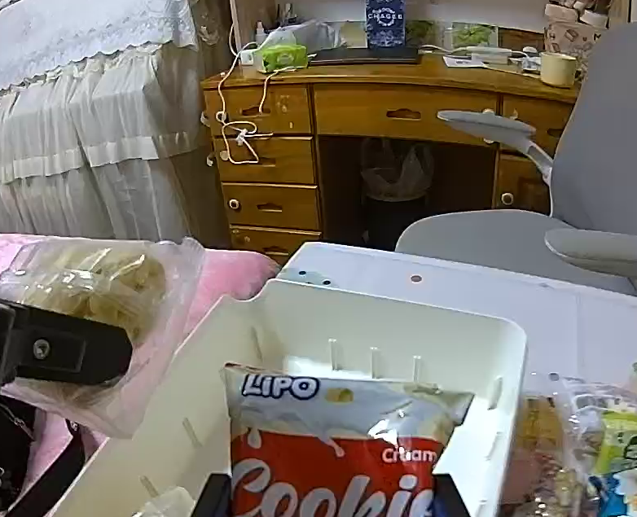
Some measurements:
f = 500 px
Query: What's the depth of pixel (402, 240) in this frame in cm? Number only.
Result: 104.3
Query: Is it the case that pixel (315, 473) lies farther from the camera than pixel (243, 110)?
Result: No.
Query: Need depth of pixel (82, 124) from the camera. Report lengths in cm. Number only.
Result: 148.3
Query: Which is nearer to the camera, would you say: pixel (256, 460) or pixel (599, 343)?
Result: pixel (256, 460)
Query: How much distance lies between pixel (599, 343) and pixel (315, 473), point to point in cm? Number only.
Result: 44.4
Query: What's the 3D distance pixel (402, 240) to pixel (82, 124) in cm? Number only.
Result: 112.6
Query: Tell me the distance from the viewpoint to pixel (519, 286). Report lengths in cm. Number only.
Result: 53.6
